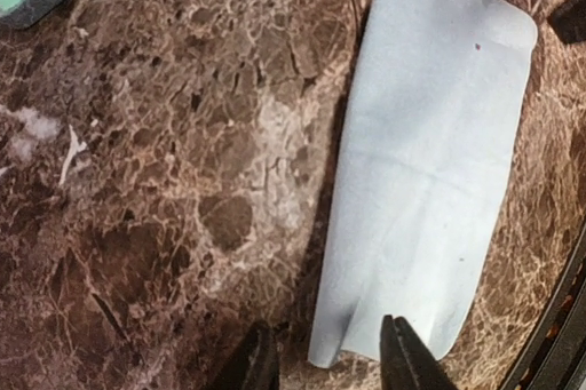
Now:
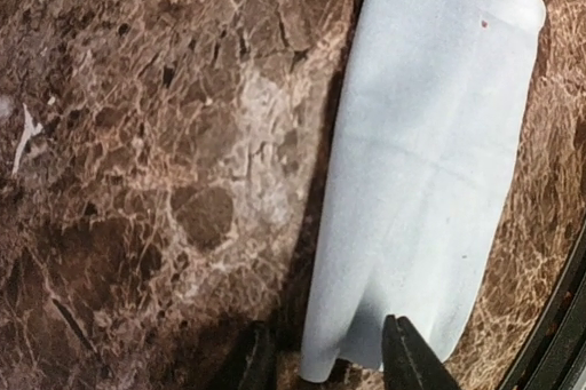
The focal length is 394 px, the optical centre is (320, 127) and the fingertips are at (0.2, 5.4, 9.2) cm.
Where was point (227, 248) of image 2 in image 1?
[246, 249]
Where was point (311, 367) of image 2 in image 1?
[319, 360]
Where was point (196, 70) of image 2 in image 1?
[219, 96]
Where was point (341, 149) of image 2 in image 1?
[345, 162]
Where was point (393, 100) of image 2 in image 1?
[390, 118]
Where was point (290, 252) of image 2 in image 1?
[302, 253]
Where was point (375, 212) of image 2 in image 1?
[376, 217]
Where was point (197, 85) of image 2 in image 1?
[220, 109]
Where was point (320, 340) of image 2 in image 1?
[327, 334]
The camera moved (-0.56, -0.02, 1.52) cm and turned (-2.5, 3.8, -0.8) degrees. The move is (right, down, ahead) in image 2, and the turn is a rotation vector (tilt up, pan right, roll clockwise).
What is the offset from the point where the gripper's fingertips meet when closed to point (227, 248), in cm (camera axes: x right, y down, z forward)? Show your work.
Match in image 1: (246, 249)
Lens distortion: small
Corrected for the turn = (246, 249) rotated by (2.5, -3.8, 0.8) degrees = (218, 231)
Parallax in y = 231 - 248 = -17 px
Pixels from centre = 231 - 127 = 104 px
Depth = (focal length × move down - pixels from centre × move ahead) / parallax = (394 × (-0.02) - 104 × 1.52) / (-17) = (-7.88 - 158.08) / (-17) = -165.96 / (-17) = 9.8 cm
Right of the camera ≈ -2.4 cm
Down from the camera ≈ 3.2 cm
Offset = (right, down, depth) - fingertips = (-2.4, 3.2, 9.8) - (0.2, 5.4, 9.2) = (-2.6, -2.2, 0.6) cm
Would closing now pinch that exact spot? no
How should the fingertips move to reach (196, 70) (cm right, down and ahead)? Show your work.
Match in image 1: (219, 96)
Lens distortion: small
Corrected for the turn = (219, 96) rotated by (2.5, -3.8, 0.8) degrees = (191, 76)
Parallax in y = 76 - 70 = 6 px, too small to triangulate
Depth by eye ≈ 9.4 cm
Right of the camera ≈ -3.1 cm
Down from the camera ≈ -1.4 cm
Offset = (right, down, depth) - fingertips = (-3.1, -1.4, 9.4) - (0.2, 5.4, 9.2) = (-3.3, -6.8, 0.2) cm
Would closing now pinch that exact spot? no
